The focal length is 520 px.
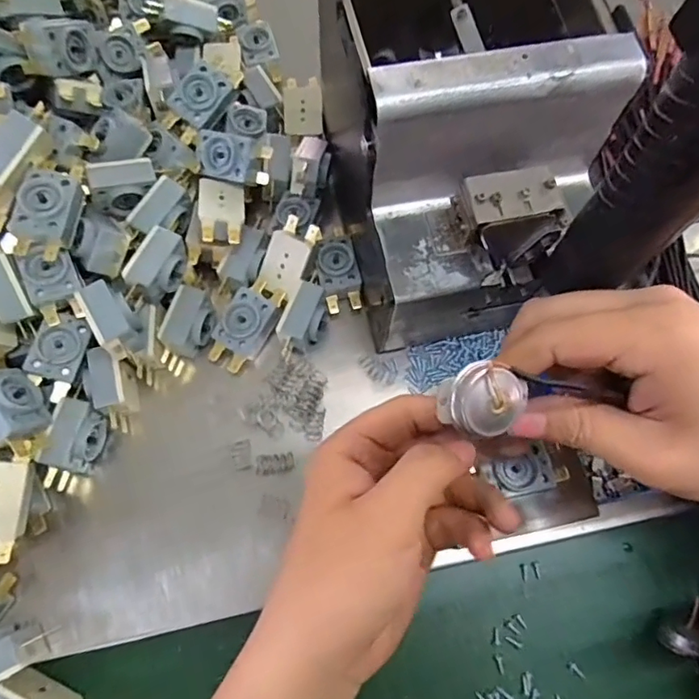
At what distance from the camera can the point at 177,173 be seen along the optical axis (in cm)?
32.4

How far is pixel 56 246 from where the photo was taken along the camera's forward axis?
0.28 metres

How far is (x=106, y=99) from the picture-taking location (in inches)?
13.10

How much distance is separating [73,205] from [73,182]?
0.01 metres

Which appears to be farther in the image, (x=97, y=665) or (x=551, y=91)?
(x=97, y=665)

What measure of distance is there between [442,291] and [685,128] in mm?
125

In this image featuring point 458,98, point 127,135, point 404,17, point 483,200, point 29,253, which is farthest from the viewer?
point 404,17

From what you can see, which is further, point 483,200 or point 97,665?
point 97,665

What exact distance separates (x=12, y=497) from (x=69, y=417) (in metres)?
0.05

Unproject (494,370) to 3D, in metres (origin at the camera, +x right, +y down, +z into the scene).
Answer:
(0.048, 0.007, 0.173)

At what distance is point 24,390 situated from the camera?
27.6cm

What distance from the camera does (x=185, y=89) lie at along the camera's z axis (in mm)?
325

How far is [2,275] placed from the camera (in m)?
0.28

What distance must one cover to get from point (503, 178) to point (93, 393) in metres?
0.24

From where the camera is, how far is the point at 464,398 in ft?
0.56

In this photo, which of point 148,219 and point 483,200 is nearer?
point 483,200

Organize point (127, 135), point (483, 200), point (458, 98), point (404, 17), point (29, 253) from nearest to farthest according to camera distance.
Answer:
1. point (458, 98)
2. point (483, 200)
3. point (29, 253)
4. point (127, 135)
5. point (404, 17)

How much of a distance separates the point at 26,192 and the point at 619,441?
1.016 feet

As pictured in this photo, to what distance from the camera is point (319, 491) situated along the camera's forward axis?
22.3 centimetres

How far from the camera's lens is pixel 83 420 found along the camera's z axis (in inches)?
11.38

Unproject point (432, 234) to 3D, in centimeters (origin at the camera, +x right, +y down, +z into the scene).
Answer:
(4.2, -5.9, 26.6)

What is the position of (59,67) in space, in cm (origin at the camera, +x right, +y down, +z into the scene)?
(-17.1, -16.6, 30.7)
